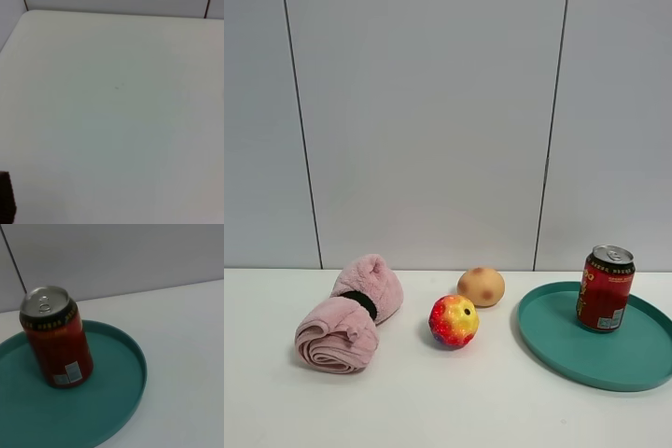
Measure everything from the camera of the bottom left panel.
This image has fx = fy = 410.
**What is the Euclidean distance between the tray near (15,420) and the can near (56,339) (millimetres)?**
108

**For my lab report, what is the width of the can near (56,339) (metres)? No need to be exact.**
0.06

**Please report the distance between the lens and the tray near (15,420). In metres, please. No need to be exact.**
0.46

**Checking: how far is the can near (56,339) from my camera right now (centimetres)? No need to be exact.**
43

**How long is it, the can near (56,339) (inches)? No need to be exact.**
5

